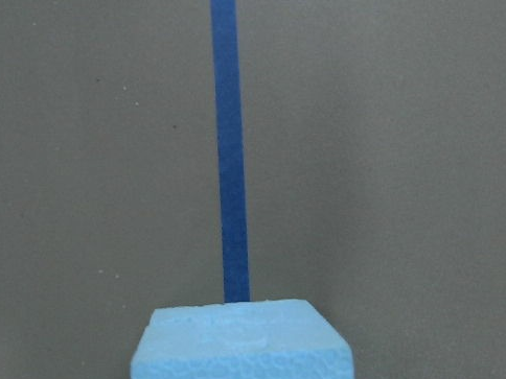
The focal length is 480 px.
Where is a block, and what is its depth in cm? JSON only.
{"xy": [265, 359], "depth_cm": 12.5}
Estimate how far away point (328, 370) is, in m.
0.124
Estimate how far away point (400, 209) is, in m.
0.188
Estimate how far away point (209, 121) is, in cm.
19.3
